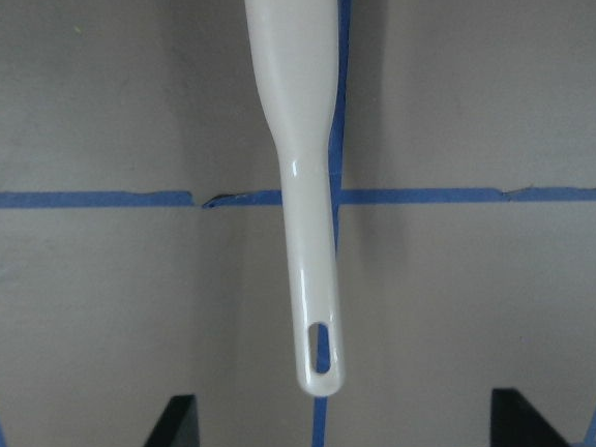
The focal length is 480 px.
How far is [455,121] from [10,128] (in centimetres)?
24.8

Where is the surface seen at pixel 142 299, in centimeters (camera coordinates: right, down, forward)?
(-10.1, 4.9, 31.3)

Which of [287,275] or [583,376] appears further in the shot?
[583,376]

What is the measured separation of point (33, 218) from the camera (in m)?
0.284

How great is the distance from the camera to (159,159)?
275 millimetres

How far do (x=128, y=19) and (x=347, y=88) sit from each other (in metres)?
0.118

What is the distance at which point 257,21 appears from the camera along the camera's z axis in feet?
0.665

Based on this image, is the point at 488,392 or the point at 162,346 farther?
the point at 488,392

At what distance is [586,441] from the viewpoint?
407 millimetres

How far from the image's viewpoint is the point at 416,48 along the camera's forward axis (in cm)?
25.9

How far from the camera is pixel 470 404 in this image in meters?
0.377

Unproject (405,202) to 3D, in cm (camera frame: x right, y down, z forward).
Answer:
(6.7, -1.3, 29.9)

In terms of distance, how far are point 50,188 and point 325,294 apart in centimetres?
17.1

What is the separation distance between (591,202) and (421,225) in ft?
0.371

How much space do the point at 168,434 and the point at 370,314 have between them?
0.745ft

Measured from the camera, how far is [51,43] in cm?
24.5

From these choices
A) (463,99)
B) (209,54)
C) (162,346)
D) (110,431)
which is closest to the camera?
(209,54)

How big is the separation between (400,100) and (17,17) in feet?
0.662

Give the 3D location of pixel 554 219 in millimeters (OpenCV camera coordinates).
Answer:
(168, -2, 313)

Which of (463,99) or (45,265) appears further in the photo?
(45,265)

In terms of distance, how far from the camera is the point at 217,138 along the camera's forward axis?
27.3 centimetres

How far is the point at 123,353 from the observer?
329 millimetres

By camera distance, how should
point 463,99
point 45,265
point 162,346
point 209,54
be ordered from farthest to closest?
point 162,346 → point 45,265 → point 463,99 → point 209,54
